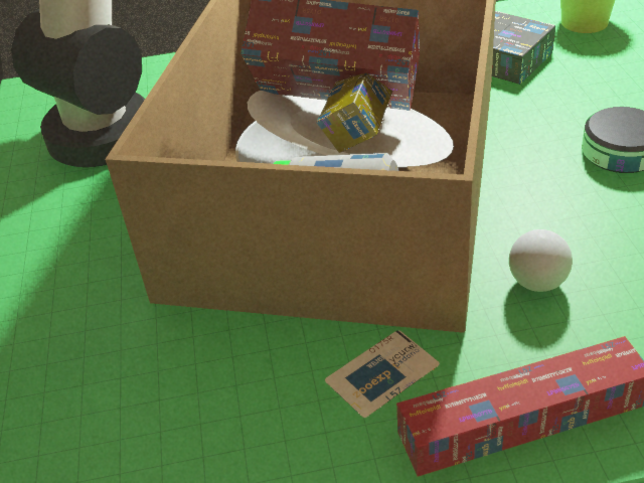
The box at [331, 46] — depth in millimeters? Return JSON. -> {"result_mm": 790}
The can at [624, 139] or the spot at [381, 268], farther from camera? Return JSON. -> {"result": "can at [624, 139]"}
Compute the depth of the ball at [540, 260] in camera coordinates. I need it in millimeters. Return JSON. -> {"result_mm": 738}
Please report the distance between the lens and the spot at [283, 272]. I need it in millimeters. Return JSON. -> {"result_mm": 742}
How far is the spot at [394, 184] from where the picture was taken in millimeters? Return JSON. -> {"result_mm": 651}
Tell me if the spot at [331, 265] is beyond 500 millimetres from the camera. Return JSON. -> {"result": true}
